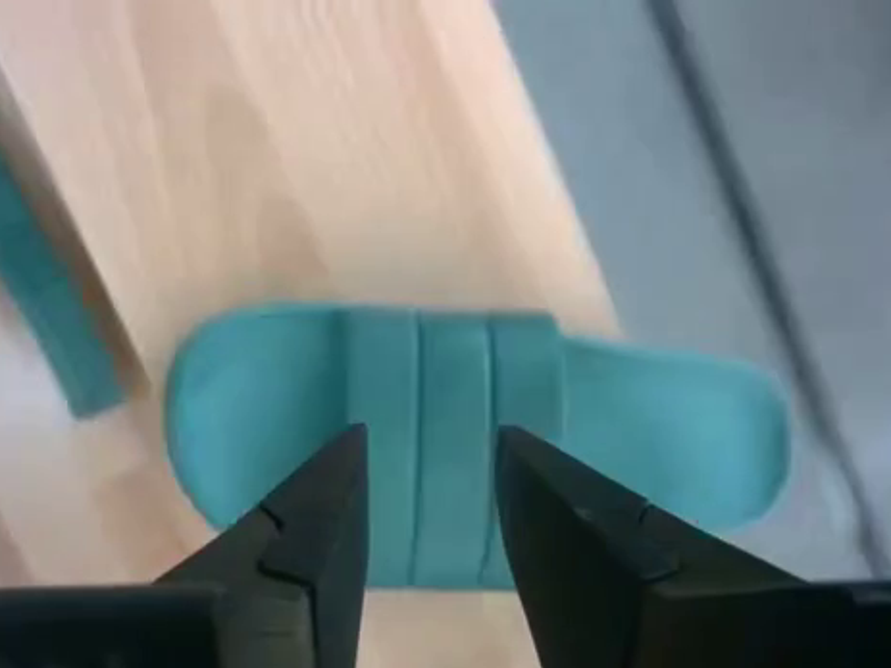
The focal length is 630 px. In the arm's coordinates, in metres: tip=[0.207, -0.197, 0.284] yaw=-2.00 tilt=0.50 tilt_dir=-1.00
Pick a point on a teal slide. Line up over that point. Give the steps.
Teal slide: at (289, 372)
Spot straight below the gripper: (326, 412)
Gap right in the picture ≈ -0.013 m
Gap up in the picture ≈ 0.013 m
Picture right, in the arm's axes = (cos(yaw), sin(yaw)) = (cos(-2.00), sin(-2.00)) = (-0.416, -0.909)
Picture up, in the arm's axes = (-sin(yaw), cos(yaw)) = (0.909, -0.416)
Move = gap right · picture right + gap up · picture up = -0.013 · (-0.416, -0.909) + 0.013 · (0.909, -0.416) = (0.017, 0.006) m
Goal = tip + move = (0.207, -0.197) + (0.017, 0.006) = (0.224, -0.191) m
Length of the move = √(0.017² + 0.006²) = 0.018 m
Already lined up (within 0.02 m)? 0.018 < 0.02, so yes
